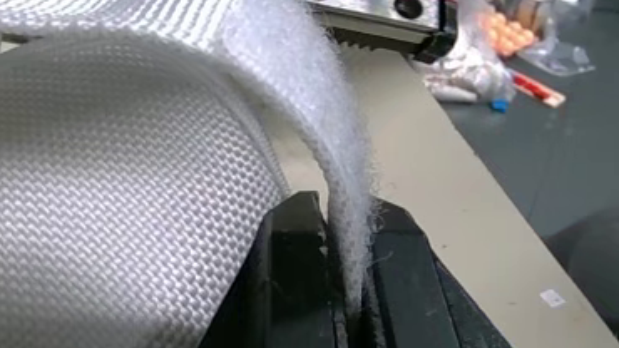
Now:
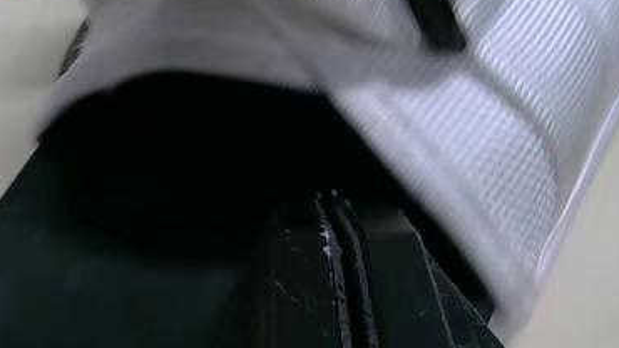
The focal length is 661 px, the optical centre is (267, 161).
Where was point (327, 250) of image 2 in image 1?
on the gripper
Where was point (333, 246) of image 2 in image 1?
on the gripper
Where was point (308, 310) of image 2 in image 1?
on the gripper
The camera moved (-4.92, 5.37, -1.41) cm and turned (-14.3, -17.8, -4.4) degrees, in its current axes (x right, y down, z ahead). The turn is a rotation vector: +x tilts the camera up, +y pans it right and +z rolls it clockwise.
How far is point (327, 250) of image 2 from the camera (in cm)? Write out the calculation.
Same point in image 1: it moves with the camera, so can't triangulate
Estimated depth: about 8.0 cm
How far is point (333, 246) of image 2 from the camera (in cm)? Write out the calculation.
Same point in image 1: it moves with the camera, so can't triangulate
Estimated depth: about 8.2 cm
